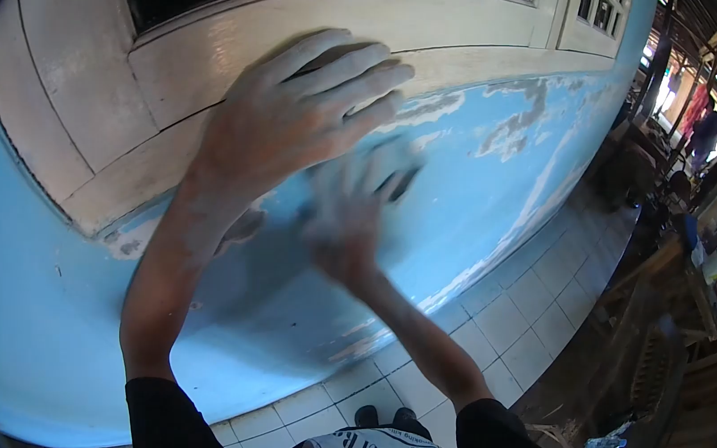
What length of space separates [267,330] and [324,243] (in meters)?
0.28

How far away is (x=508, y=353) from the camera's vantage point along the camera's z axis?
131.2 centimetres

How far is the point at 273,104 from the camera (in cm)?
13.8

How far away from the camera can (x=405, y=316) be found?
0.33m

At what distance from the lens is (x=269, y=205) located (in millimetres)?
240

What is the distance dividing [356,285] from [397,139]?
0.17 m

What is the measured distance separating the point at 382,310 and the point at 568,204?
252.6 centimetres

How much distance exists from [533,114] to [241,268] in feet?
1.67

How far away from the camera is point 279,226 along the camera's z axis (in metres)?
0.26

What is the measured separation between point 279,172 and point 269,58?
0.07 m

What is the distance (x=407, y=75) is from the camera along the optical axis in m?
0.18

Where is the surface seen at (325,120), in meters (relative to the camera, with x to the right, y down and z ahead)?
(-0.019, -0.058, 0.146)

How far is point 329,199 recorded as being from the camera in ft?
0.81

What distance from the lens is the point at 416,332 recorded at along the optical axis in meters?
0.33

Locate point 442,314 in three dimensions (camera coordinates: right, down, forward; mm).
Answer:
(480, 516, 1455)

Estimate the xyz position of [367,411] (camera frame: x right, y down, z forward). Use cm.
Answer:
(4.4, 96.5, 117.0)

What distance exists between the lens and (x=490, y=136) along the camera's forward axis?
1.172 ft
